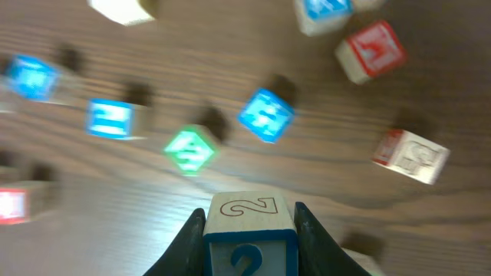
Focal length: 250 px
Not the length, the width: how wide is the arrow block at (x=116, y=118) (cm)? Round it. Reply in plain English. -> About 3 cm across.
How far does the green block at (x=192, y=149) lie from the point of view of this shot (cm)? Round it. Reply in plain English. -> Estimated at 19 cm.
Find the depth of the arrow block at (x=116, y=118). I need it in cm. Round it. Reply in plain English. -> Somewhere near 20 cm.
